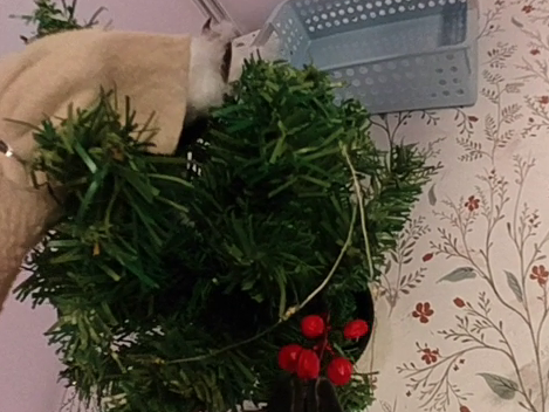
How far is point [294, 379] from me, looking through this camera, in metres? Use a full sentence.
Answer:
Looking through the camera, point [294, 379] is about 0.091 metres away.
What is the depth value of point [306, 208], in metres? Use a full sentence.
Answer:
The distance between the lens and point [306, 208] is 0.149 metres.
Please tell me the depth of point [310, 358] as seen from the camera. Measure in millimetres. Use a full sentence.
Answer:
Point [310, 358] has a depth from the camera of 100 millimetres.
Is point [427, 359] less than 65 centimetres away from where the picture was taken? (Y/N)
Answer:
Y.
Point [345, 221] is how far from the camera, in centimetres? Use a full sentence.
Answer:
Point [345, 221] appears at a camera distance of 15.1 centimetres.
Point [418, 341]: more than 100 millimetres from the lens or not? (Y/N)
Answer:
Y.
